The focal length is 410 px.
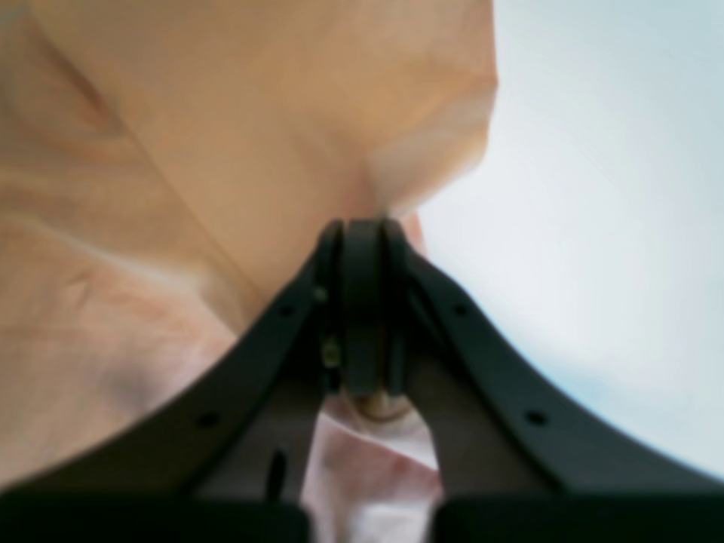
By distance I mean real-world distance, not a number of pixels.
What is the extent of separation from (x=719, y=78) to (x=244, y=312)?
0.207 metres

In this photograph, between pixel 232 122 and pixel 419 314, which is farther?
pixel 232 122

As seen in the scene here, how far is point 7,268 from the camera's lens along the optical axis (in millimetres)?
157

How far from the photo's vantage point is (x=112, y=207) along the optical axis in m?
0.149

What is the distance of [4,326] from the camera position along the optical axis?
155 mm

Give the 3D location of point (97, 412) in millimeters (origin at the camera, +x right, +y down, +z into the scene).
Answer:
(-96, 52, 153)

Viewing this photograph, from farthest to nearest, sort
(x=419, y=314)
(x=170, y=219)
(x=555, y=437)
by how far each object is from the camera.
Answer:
1. (x=170, y=219)
2. (x=419, y=314)
3. (x=555, y=437)

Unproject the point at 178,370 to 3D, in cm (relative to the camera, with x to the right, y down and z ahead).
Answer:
(-6.3, 3.4, 14.4)

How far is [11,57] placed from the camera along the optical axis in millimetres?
159

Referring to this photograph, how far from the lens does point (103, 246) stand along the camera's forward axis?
0.148 metres

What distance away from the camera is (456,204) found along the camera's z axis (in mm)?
162

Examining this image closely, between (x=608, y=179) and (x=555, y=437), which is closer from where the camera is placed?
(x=555, y=437)

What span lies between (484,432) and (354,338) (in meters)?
0.036

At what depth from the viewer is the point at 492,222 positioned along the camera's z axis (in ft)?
0.527

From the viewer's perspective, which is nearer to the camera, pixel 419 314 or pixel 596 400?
pixel 419 314

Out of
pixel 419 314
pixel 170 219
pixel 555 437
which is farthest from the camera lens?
pixel 170 219

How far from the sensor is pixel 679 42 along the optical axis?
163 millimetres

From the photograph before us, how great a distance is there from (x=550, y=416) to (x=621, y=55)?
17.1 cm

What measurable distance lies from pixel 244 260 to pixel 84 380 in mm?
75

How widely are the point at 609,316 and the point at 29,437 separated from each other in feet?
0.723

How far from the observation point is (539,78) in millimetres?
164

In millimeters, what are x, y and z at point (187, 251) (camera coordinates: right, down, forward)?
(-61, -7, 147)

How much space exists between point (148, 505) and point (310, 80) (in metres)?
0.145
